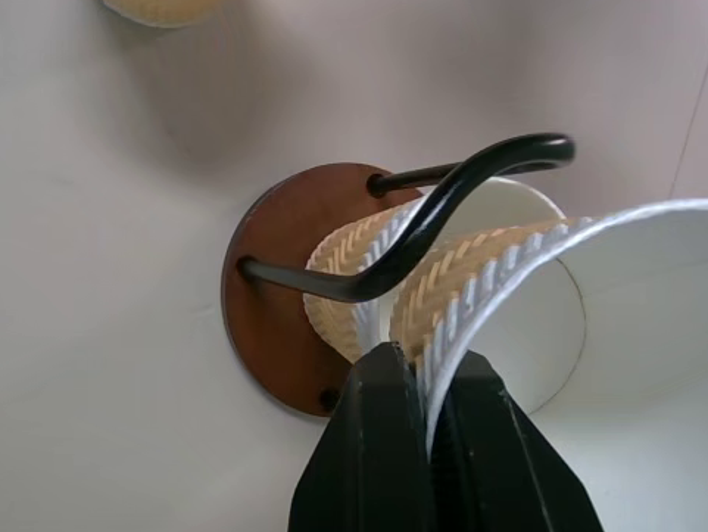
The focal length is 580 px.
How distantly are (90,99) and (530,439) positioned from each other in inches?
7.70

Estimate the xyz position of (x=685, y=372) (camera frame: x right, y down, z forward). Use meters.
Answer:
(0.070, 0.023, 0.122)

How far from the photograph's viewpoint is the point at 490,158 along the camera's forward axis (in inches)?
4.75

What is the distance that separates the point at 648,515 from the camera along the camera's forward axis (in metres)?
0.114

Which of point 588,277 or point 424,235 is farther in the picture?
point 588,277

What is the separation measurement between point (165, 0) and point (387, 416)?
161 mm

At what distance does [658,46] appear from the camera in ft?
1.079

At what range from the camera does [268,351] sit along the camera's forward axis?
0.230 meters

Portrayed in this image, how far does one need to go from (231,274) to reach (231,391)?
0.163 feet

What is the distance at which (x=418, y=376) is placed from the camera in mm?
77

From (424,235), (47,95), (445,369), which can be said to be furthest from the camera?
(47,95)

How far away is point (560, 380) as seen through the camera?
0.150 m

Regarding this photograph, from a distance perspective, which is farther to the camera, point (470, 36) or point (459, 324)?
point (470, 36)

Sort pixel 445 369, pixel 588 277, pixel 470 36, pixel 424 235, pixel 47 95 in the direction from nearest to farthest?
pixel 445 369
pixel 424 235
pixel 588 277
pixel 47 95
pixel 470 36

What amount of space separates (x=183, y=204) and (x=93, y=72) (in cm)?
5.4

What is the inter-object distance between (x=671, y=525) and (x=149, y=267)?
18.2 centimetres

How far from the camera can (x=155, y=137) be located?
215 millimetres

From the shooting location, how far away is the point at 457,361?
7.4 cm

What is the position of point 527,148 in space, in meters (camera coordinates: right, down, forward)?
(0.037, -0.025, 0.125)

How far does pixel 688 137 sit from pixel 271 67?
10.05 inches

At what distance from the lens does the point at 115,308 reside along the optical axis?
0.213 m

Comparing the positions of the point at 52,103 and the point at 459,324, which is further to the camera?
the point at 52,103

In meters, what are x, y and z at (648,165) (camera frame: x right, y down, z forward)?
(0.167, -0.056, 0.332)
